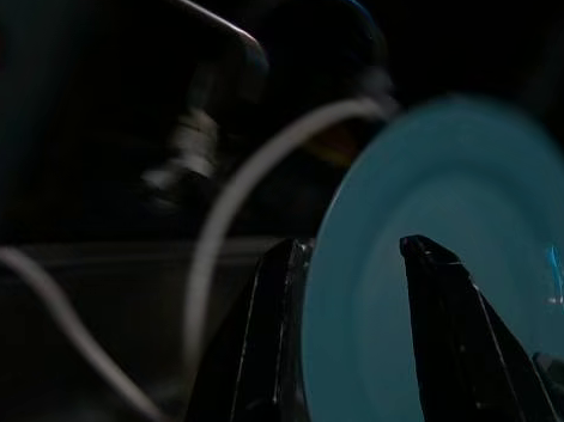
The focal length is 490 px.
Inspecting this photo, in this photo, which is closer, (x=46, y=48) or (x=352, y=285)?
(x=352, y=285)

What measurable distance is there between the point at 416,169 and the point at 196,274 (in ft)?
0.793

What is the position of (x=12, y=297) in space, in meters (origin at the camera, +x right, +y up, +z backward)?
(-0.208, -0.067, -0.391)

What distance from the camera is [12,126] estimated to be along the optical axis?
0.982 feet

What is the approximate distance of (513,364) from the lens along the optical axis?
0.070 m

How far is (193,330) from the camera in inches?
14.84

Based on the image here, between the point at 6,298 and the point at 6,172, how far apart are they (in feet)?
0.389

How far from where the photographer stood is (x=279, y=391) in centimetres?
6.9

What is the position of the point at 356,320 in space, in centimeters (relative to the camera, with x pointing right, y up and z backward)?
(2.5, -3.7, -16.4)

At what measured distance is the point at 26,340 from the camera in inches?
16.32

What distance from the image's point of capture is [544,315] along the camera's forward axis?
0.746 feet

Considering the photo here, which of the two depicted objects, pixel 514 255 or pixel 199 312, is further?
pixel 199 312

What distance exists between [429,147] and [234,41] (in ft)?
0.574

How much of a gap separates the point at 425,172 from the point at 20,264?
1.066 ft

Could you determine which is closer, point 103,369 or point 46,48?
point 46,48

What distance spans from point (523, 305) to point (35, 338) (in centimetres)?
38.1

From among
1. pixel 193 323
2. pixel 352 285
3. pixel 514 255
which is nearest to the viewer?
pixel 352 285

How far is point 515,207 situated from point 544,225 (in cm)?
1.8

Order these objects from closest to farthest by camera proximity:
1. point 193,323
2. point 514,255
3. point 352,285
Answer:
point 352,285 < point 514,255 < point 193,323

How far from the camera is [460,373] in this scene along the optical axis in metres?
0.070

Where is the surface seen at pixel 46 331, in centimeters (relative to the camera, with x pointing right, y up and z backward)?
(-19.9, -10.2, -42.5)

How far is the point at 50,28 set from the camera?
0.908ft

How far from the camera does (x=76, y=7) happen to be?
28.2 cm
